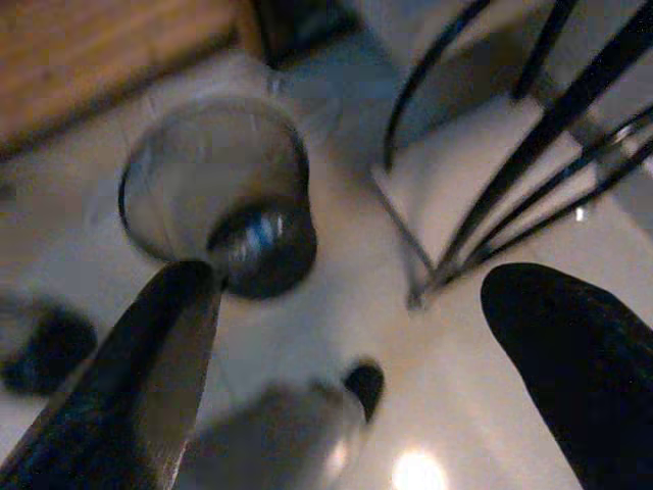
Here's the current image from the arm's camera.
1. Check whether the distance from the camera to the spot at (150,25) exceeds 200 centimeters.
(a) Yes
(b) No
b
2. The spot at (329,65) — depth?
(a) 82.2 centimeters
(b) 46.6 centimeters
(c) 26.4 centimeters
a
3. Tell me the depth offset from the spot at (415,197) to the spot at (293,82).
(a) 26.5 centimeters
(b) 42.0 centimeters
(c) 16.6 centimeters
c
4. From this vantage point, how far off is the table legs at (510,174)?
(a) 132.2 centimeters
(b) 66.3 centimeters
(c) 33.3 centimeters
c
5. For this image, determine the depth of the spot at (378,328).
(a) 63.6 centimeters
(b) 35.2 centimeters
a
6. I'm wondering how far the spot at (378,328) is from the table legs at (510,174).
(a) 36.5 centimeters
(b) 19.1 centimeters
a
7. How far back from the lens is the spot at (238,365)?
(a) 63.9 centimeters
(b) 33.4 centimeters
a
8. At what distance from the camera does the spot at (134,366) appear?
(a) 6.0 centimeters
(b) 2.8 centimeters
a
